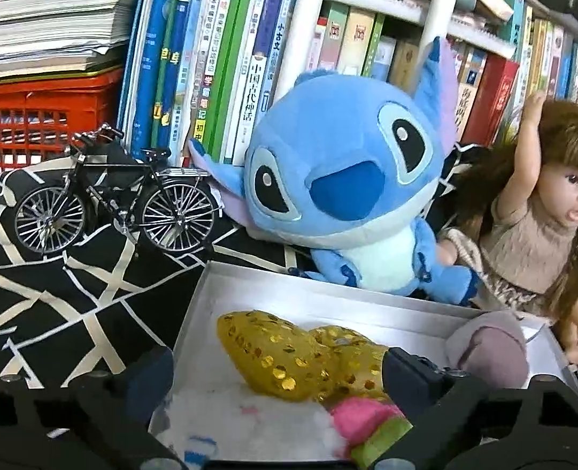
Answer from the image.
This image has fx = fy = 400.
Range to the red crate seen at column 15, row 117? about 27.6 cm
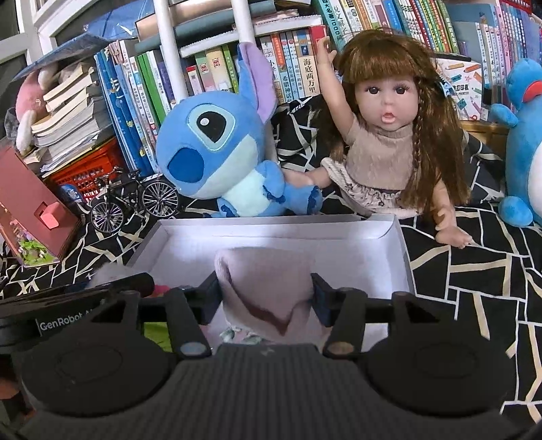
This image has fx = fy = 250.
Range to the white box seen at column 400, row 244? about 21.8 cm
